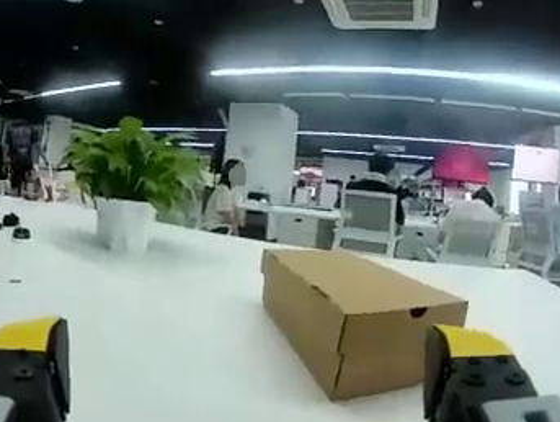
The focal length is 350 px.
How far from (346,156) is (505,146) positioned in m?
2.65

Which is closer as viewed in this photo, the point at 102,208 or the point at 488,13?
the point at 102,208

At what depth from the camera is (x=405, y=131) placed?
499.9 centimetres

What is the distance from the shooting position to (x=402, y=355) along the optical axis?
1.010ft

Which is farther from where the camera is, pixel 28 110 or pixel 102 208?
pixel 28 110

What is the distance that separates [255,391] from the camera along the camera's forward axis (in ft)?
0.99

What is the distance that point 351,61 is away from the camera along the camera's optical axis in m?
3.68

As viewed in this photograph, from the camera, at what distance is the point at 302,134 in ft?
17.82

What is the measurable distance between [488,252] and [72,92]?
5.85 metres

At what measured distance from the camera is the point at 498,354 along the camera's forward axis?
3.19 inches

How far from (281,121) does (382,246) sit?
315.6cm

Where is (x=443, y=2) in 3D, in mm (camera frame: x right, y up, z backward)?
(1458, 1690, -2290)

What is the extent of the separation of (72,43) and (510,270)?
4.57m

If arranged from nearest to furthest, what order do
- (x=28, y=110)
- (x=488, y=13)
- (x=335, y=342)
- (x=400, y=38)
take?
(x=335, y=342)
(x=488, y=13)
(x=400, y=38)
(x=28, y=110)

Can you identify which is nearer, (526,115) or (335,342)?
(335,342)

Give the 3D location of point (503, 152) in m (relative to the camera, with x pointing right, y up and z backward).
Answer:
(3.667, 0.813, -4.677)

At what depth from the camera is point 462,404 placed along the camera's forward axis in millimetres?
62

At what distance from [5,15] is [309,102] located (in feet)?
14.71

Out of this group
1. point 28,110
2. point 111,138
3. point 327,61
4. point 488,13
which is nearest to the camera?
point 111,138

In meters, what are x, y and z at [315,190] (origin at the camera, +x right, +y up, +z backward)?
(0.560, 0.310, -5.318)

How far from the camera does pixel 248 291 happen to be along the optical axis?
0.63 meters

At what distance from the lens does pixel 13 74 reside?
3.81 meters

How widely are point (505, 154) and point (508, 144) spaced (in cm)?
22.1
